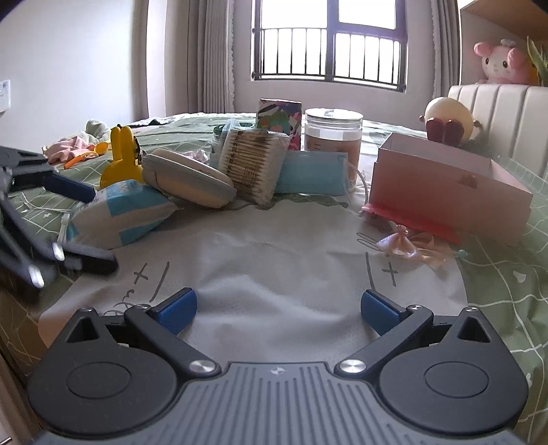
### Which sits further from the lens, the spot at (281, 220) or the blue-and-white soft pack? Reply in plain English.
The spot at (281, 220), I'd say.

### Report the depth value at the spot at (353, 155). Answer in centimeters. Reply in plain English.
That's 29.2 centimeters.

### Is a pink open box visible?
Yes

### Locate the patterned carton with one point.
(279, 118)

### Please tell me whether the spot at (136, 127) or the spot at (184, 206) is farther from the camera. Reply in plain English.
Probably the spot at (136, 127).

